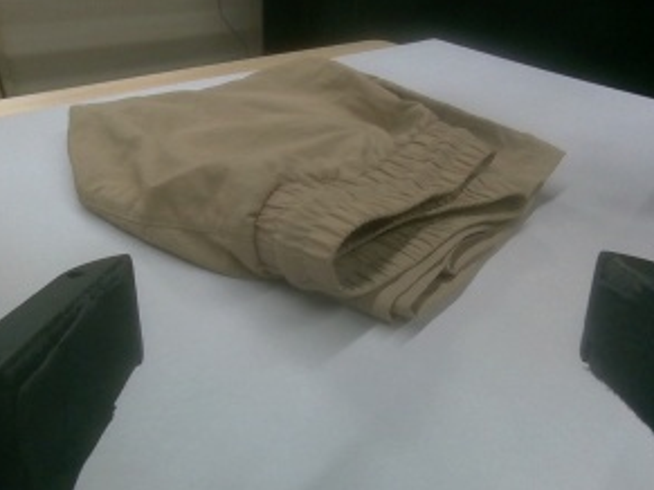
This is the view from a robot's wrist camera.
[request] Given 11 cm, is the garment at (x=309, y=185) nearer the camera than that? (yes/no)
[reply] no
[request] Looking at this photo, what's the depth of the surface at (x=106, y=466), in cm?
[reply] The camera is 15.5 cm from the surface at (x=106, y=466).
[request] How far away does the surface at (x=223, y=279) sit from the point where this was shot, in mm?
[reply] It's about 235 mm away.
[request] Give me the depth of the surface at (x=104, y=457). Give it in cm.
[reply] Estimated at 15.7 cm.
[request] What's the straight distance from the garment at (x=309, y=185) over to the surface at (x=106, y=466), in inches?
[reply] Just about 5.6 in.
